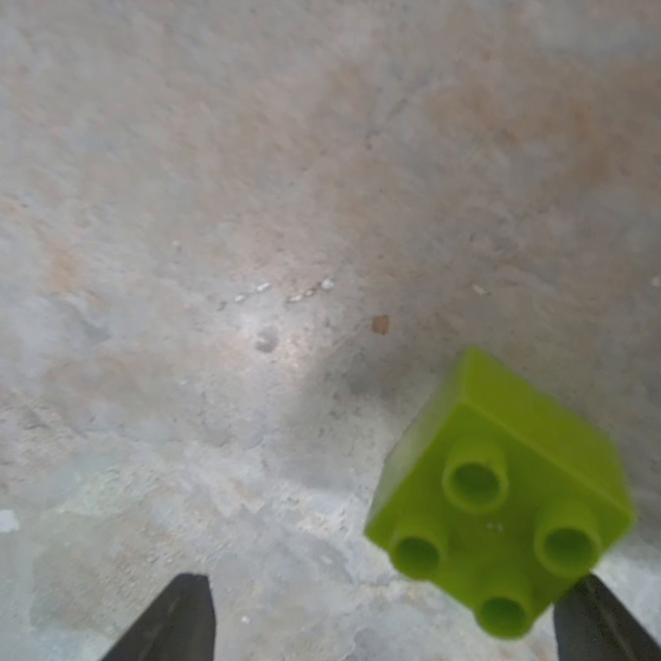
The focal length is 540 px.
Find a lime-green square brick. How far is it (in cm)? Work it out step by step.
Location: (503, 505)
Edge pixels: (438, 586), (568, 410)
Size in the image = sqrt((568 - 438)^2 + (586 - 410)^2) = 219 px
Physical size ≈ 3.5 cm
Distance from the camera = focal length * physical size / size in the image = 540 * 3.5 / 219 = 8.6 cm
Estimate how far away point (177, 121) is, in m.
0.098
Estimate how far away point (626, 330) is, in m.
0.091
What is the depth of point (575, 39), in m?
0.080
